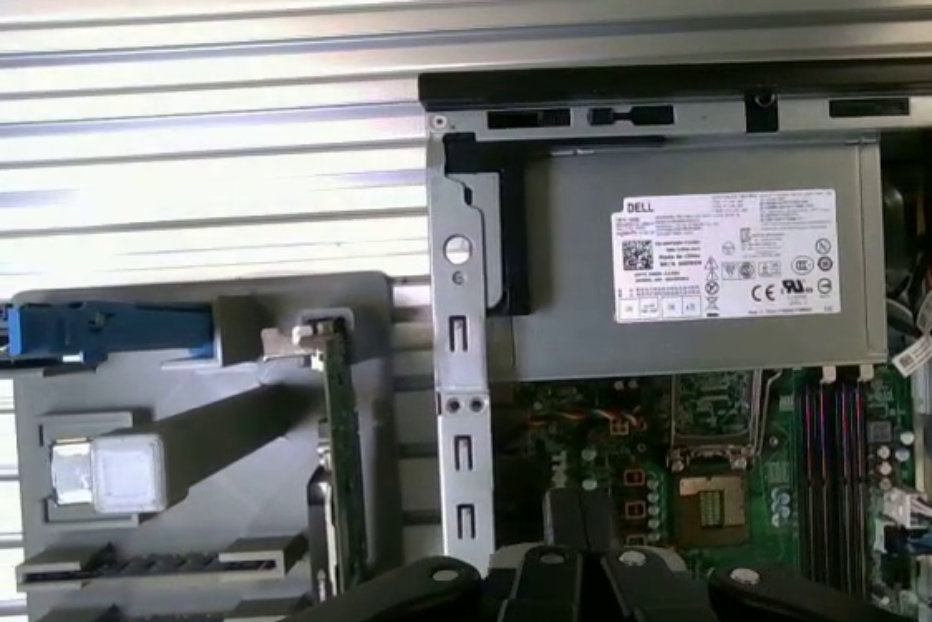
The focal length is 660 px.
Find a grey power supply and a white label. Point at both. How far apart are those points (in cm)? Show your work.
Grey power supply: at (563, 319), depth ≈ 22.2 cm
White label: at (727, 259), depth ≈ 22.3 cm
Offset across the image ≈ 5.9 cm
Depth offset = 22.3 - 22.2 = 0.1 cm
Distance = √(offset across the image² + depth offset²) = √(5.9² + 0.1²) = 5.9 cm
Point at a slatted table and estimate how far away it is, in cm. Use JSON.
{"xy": [199, 151], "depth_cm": 37.6}
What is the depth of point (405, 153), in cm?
37.5
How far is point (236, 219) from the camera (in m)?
0.376
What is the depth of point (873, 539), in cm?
36.7
